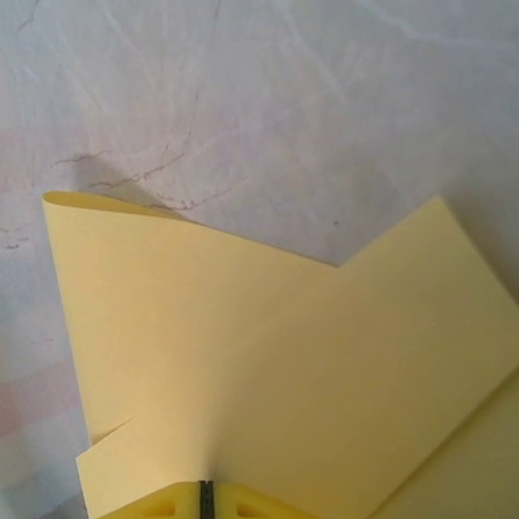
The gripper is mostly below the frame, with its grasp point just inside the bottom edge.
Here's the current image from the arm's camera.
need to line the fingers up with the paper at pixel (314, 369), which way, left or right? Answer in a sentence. The lateral correction needed for the paper at pixel (314, 369) is to the right.
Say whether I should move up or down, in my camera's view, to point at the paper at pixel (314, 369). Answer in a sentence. For the fingers to point right at the paper at pixel (314, 369), the wrist-cam view says move up.
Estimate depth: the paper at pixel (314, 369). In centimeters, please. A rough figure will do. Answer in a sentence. The depth of the paper at pixel (314, 369) is 6 centimeters.
